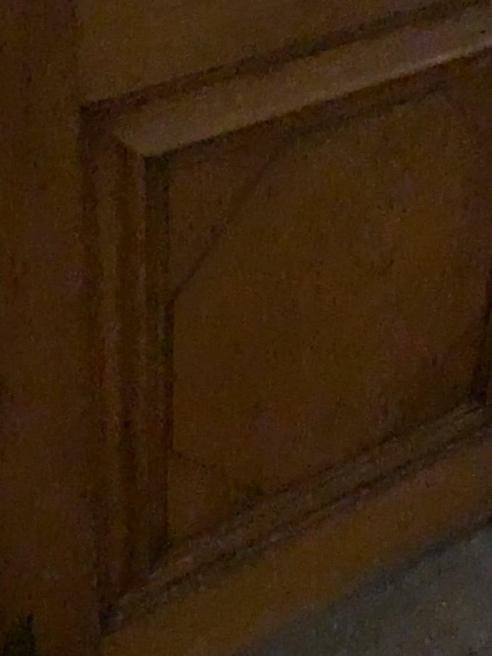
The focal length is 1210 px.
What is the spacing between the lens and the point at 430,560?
6.12ft

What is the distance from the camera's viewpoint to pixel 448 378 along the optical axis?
167cm

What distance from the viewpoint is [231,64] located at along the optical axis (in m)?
1.15

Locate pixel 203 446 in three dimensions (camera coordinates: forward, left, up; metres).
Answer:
(1.42, 0.05, -0.14)

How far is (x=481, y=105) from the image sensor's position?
142 cm

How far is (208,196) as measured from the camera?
4.03 ft

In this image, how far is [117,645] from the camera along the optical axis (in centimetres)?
151

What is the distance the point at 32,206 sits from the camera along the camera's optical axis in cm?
108

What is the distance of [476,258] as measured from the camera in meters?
1.57

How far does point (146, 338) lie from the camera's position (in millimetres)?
1272

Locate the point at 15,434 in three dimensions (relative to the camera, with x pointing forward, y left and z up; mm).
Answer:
(1205, 232, -108)
